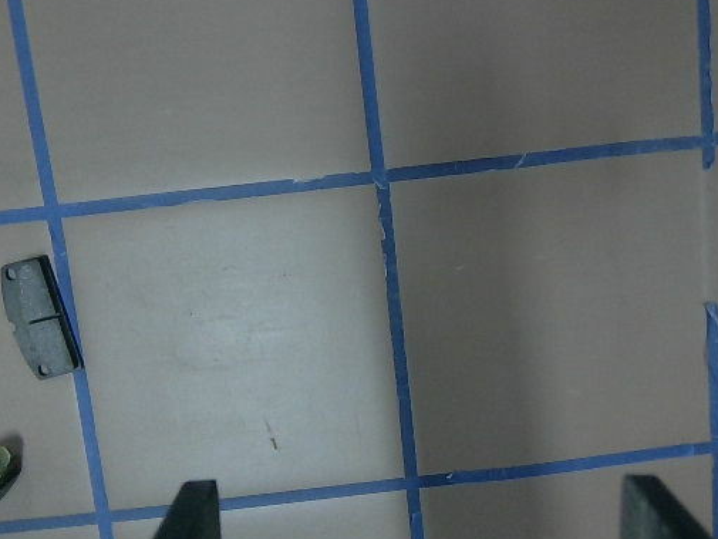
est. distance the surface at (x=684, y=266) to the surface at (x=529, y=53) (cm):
19.8
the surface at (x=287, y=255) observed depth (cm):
48.7
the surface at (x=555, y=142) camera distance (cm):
47.8
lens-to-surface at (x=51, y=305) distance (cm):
48.0
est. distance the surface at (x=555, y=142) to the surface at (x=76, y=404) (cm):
40.7
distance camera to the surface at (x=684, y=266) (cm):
49.4
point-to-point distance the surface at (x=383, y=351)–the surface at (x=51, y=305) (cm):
24.4
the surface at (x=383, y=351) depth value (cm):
50.0
